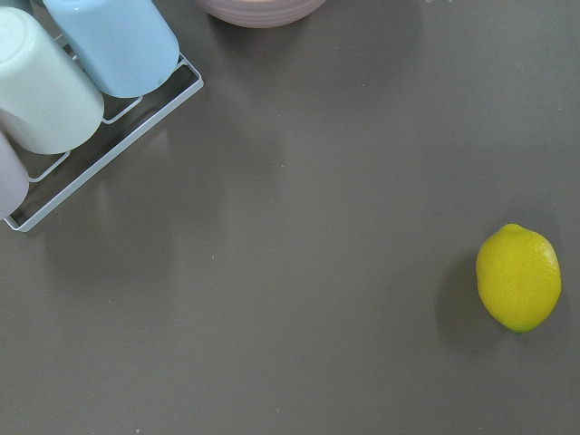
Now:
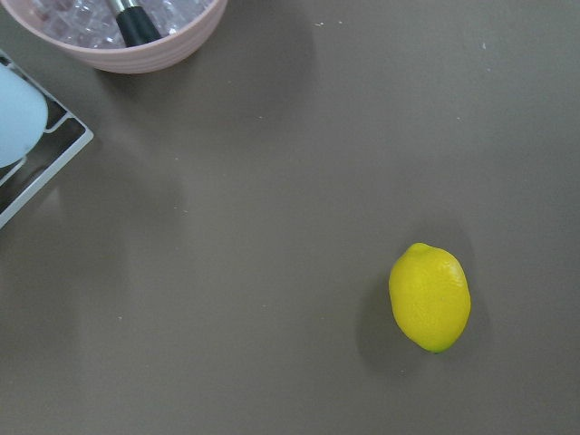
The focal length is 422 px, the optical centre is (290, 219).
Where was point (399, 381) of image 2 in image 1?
[473, 356]
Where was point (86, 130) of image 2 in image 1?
[199, 78]
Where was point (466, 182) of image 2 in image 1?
[562, 172]
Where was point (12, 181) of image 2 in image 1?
[127, 117]
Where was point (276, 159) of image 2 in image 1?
[375, 126]
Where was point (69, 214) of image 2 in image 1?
[174, 155]
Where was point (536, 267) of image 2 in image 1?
out of view
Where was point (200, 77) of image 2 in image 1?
[310, 40]
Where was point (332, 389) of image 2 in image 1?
[406, 354]
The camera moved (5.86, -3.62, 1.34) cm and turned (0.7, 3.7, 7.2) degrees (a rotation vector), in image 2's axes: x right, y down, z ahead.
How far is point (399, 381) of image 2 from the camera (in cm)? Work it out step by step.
In image 1: (473, 356)
Lens distortion: small
Without the rotation = (473, 356) rotated by (-0.7, -3.7, -7.2) degrees = (458, 336)
Parallax in x = 458 − 399 = 59 px
Pixels from centre = 458 − 290 = 168 px
Depth = (focal length × move right − pixels from centre × move ahead) / parallax = (422 × 5.86 − 168 × 1.34) / 59 = (2472.92 − 225.12) / 59 = 2247.8 / 59 = 38.1 cm
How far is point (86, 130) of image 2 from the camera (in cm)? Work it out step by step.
In image 1: (199, 78)
Lens distortion: small
Without the rotation = (199, 78) rotated by (-0.7, -3.7, -7.2) degrees = (154, 96)
Parallax in x = 154 − 86 = 68 px
Pixels from centre = 154 − 290 = -136 px
Depth = (focal length × move right − pixels from centre × move ahead) / parallax = (422 × 5.86 − (-136) × 1.34) / 68 = (2472.92 − (-182.24)) / 68 = 2655.16 / 68 = 39.0 cm
